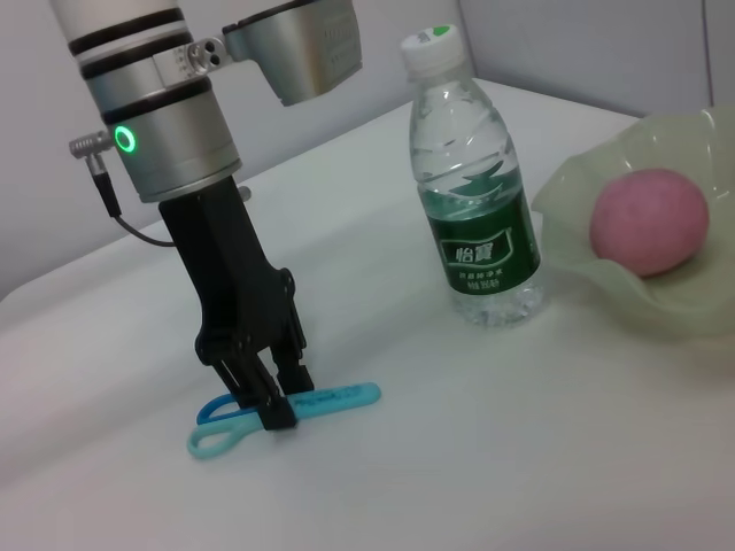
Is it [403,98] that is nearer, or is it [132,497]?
[132,497]

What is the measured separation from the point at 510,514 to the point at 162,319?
367 millimetres

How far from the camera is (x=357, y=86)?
0.844 metres

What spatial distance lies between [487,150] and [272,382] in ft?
0.578

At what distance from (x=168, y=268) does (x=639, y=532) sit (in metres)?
0.503

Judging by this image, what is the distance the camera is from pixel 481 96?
375 millimetres

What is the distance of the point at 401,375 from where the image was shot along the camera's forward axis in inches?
16.74

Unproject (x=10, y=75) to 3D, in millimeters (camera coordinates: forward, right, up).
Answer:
(690, -358, 200)

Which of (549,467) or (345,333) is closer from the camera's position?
(549,467)

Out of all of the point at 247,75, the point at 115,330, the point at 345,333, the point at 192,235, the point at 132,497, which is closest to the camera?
the point at 192,235

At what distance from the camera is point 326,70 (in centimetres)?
32.9

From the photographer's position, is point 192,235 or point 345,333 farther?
point 345,333

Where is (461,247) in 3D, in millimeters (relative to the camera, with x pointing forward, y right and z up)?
(396, 49, 17)

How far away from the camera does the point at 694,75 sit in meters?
0.532

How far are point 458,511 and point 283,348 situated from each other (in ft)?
0.487

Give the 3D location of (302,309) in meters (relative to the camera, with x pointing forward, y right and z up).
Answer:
(0.527, -0.055, -0.024)

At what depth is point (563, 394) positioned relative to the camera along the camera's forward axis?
370mm

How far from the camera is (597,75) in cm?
64.8

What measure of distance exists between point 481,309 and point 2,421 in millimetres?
375

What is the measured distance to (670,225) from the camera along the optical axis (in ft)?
1.280

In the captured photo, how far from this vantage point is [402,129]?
30.88 inches

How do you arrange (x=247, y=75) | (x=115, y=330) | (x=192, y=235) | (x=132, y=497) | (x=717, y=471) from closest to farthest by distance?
1. (x=717, y=471)
2. (x=192, y=235)
3. (x=132, y=497)
4. (x=115, y=330)
5. (x=247, y=75)

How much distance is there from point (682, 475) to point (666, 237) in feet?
0.463
